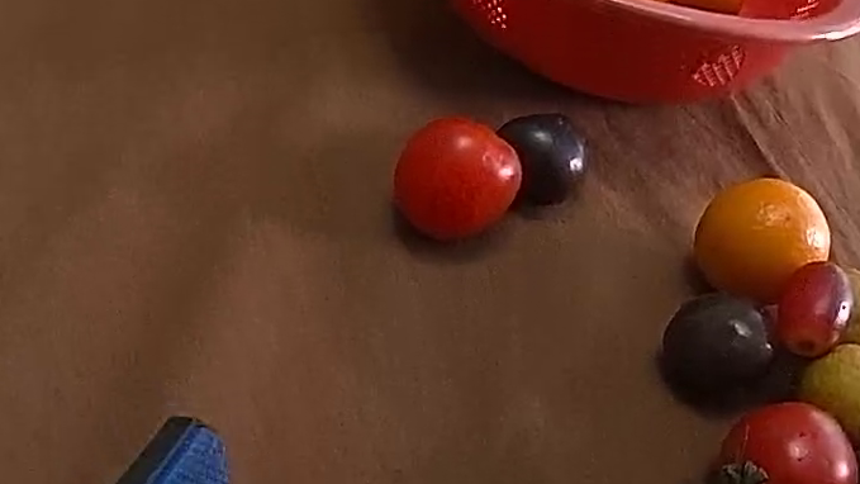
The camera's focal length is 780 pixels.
The distance from the camera to the red tomato at (456,179) is 8 inches.
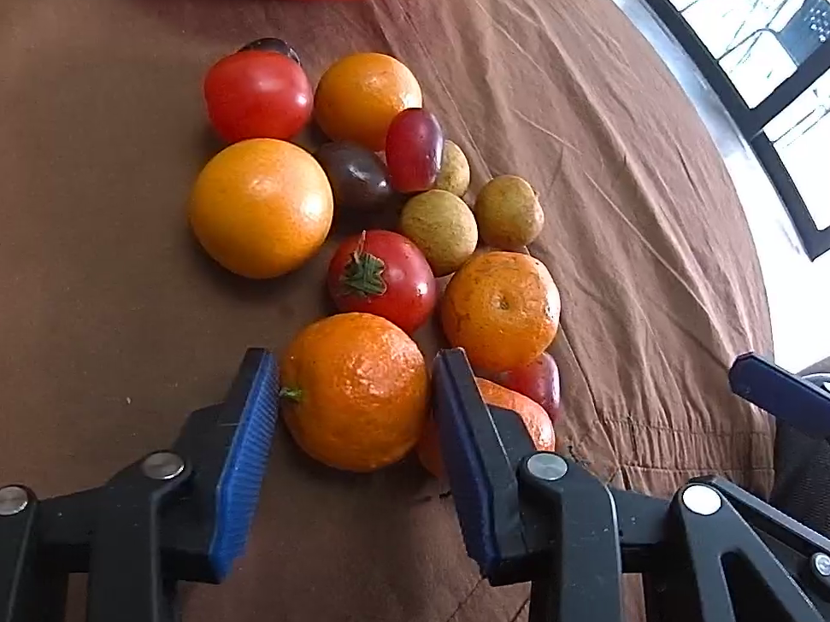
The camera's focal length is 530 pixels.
The distance from the camera to the large orange at (263,196) is 5 inches.
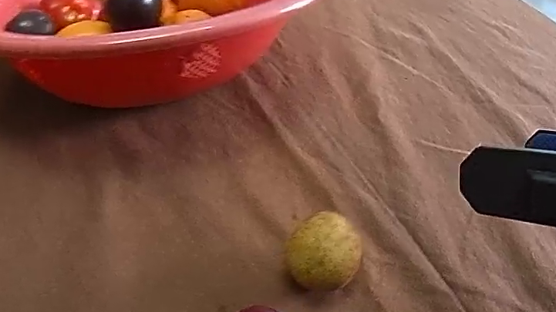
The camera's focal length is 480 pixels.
The distance from the camera to the yellowish speckled fruit at (325,246) is 6 inches.
